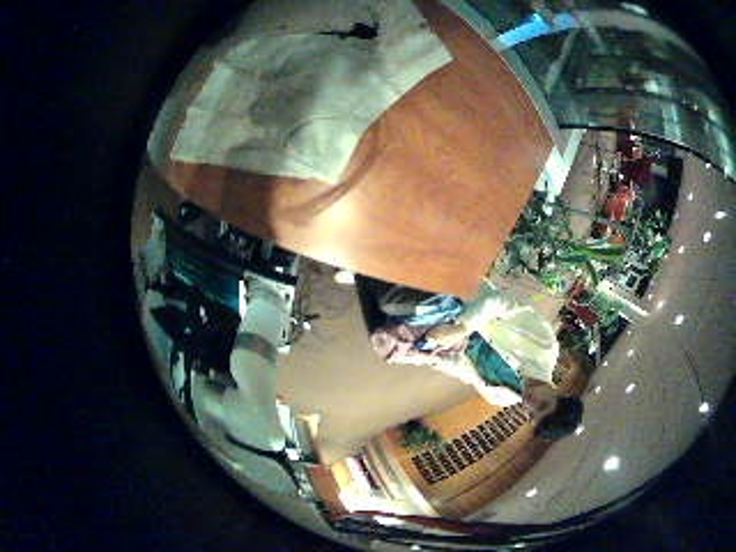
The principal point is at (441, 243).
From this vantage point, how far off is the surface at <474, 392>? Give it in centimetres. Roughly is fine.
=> Estimated at 345 centimetres.
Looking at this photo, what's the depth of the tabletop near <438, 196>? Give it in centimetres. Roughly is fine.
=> 35 centimetres, roughly.
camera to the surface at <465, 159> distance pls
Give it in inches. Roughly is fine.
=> Around 14 inches.
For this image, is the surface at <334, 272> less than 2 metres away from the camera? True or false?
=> True
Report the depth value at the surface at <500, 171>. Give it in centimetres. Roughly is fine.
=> It's 40 centimetres away.
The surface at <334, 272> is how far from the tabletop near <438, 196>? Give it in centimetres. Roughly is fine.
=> Close to 100 centimetres.
